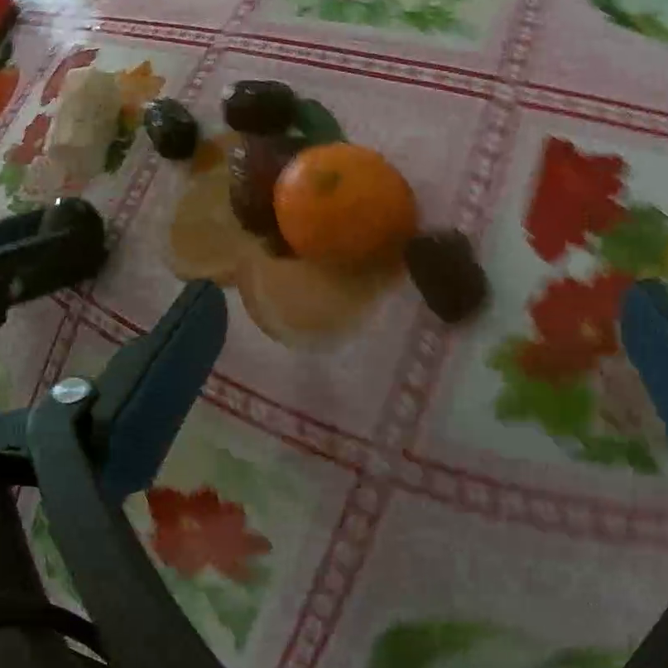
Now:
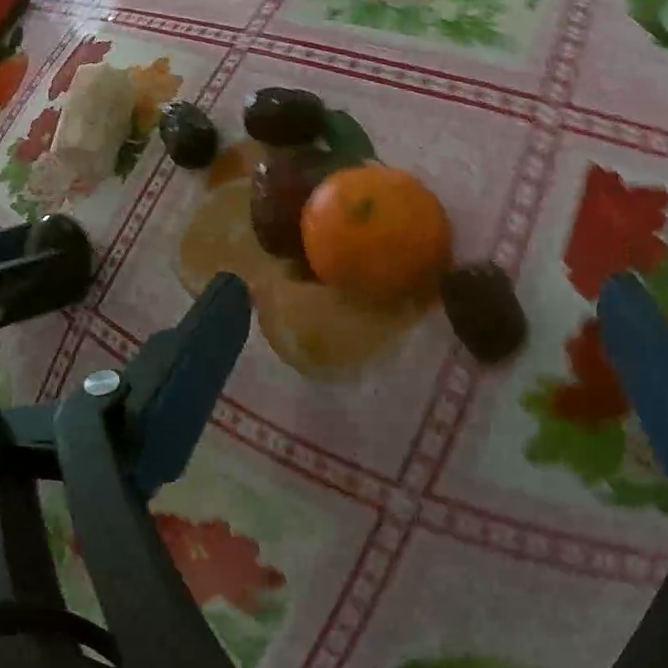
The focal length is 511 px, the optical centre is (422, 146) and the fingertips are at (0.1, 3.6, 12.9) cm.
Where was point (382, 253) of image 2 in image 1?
[350, 223]
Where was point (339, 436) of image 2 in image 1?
[318, 401]
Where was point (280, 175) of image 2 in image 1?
[256, 160]
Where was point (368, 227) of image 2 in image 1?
[335, 198]
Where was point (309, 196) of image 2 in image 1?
[281, 173]
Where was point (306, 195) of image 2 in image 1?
[278, 173]
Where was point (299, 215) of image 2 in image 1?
[272, 193]
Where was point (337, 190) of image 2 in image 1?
[306, 167]
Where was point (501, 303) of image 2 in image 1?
[464, 267]
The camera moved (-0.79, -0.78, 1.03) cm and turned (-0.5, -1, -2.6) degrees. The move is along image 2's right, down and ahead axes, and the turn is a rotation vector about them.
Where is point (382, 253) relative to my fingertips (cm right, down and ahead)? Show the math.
Match in image 1: (350, 223)
Lens distortion: small
Without the rotation = (350, 223) rotated by (0.5, 1, 2.6) degrees = (356, 215)
Parallax in y = 215 − 253 = -38 px
Pixels from centre = 215 − 146 = 69 px
Depth = (focal length × move down − pixels from centre × move ahead) / parallax = (511 × (-0.78) − 69 × 1.03) / (-38) = (-398.58 − 71.07) / (-38) = -469.65 / (-38) = 12.4 cm
Right of the camera = (x − centre x) × depth / focal length = (382 − 422) × 12.4 / 511 = -1.0 cm
Down from the camera = (y − centre y) × depth / focal length = (253 − 146) × 12.4 / 511 = 2.6 cm
From the fingertips = (right, down, depth) − fingertips = (-1.0, 2.6, 12.4) − (0.1, 3.6, 12.9) = (-1.1, -1.0, -0.5) cm
Would the fingertips close on that exact spot? maybe
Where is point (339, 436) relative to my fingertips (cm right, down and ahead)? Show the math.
Match in image 1: (318, 401)
Lens distortion: too large to triangulate
Depth ≈ 11.6 cm
Right of the camera ≈ -2.1 cm
Down from the camera ≈ 7.5 cm
From the fingertips = (right, down, depth) − fingertips = (-2.1, 7.5, 11.6) − (0.1, 3.6, 12.9) = (-2.2, 3.9, -1.3) cm
Would the fingertips close on that exact spot? no
